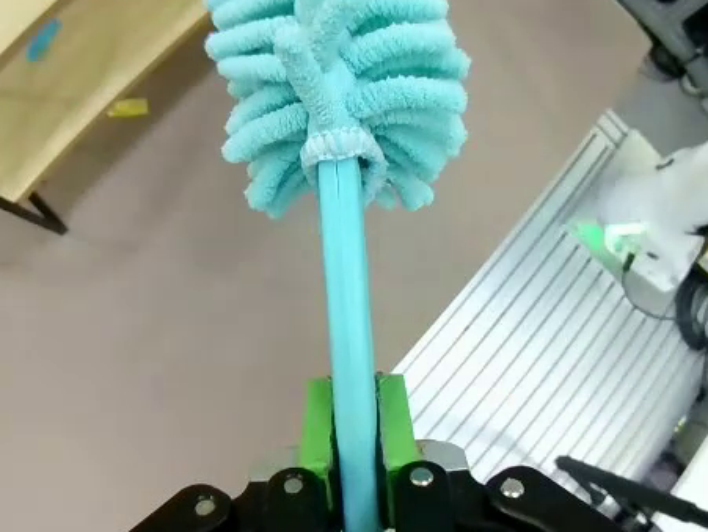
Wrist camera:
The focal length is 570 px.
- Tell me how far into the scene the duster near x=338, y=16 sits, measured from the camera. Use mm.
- 116 mm
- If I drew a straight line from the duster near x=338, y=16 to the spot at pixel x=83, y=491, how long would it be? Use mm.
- 660 mm
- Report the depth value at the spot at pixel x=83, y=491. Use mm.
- 593 mm
